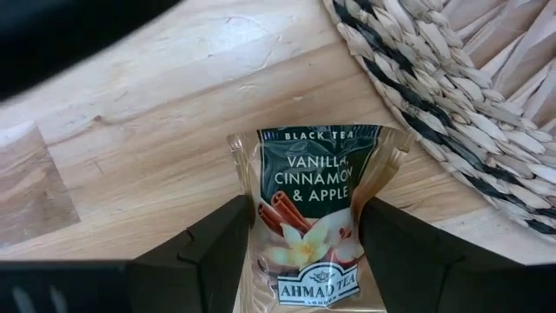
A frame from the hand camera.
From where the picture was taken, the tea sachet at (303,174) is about 92 millimeters away.
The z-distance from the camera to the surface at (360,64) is 97 millimeters.
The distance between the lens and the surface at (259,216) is 97 millimeters.
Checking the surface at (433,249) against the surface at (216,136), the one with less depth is the surface at (433,249).
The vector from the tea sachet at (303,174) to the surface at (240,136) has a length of 24 millimeters.
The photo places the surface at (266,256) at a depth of 99 millimeters.
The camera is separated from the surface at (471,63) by 92 millimeters.
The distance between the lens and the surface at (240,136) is 93 millimeters.
